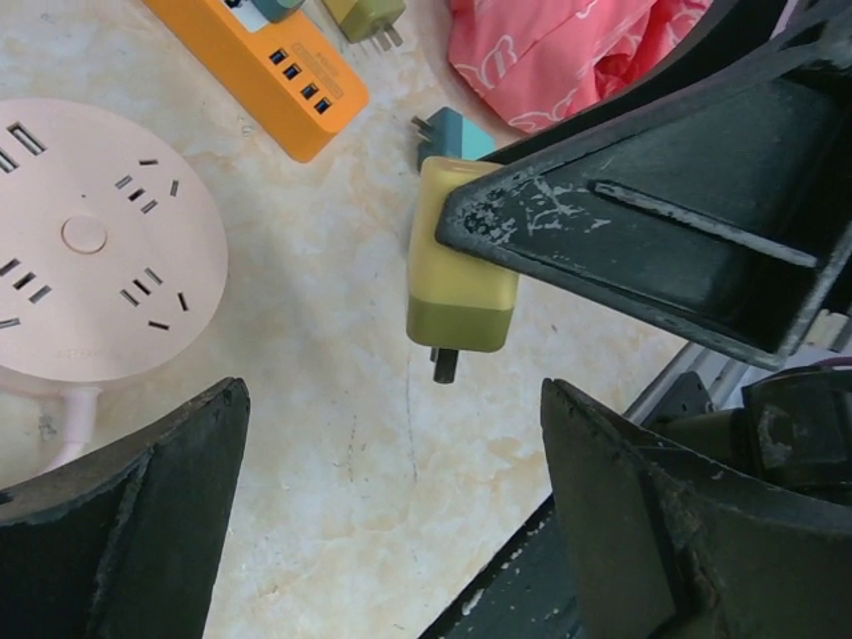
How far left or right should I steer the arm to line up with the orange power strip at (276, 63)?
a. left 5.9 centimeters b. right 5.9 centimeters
a. left 5.9 centimeters
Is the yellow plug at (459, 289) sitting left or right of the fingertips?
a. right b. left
a. right
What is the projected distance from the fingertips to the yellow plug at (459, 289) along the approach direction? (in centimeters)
1.6 centimeters
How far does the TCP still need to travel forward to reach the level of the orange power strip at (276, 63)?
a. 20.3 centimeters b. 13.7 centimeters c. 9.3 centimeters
a. 20.3 centimeters
